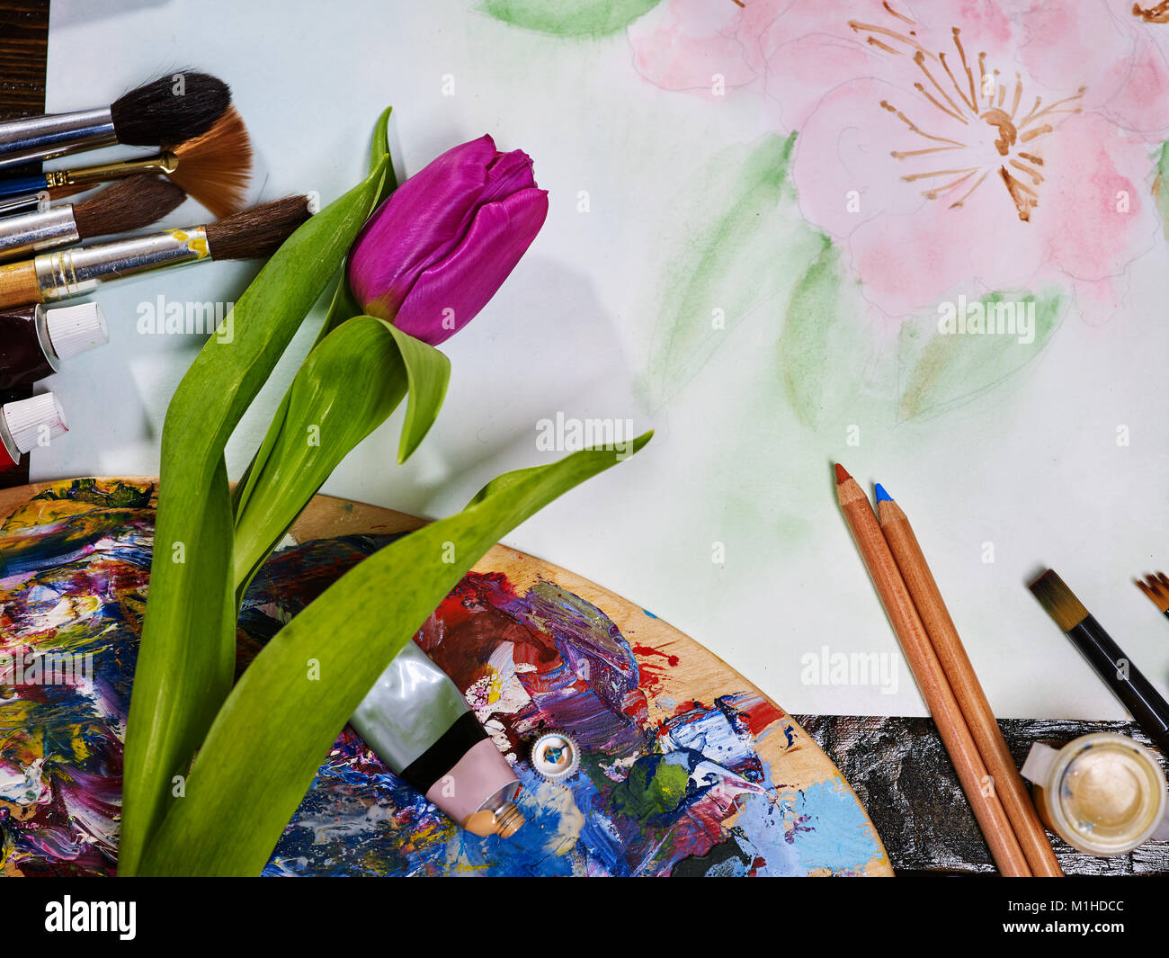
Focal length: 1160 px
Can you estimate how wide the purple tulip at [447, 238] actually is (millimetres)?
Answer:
31 mm
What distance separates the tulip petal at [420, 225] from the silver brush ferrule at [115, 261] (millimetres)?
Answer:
78 mm
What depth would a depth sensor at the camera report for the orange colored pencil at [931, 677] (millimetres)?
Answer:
284 mm
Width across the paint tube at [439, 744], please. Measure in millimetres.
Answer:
22 mm
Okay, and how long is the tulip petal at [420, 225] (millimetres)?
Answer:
45 mm
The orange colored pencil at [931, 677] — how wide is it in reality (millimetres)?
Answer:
7 mm
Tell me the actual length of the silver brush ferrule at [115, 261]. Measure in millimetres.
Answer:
41 mm
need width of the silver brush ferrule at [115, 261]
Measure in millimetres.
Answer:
8 mm
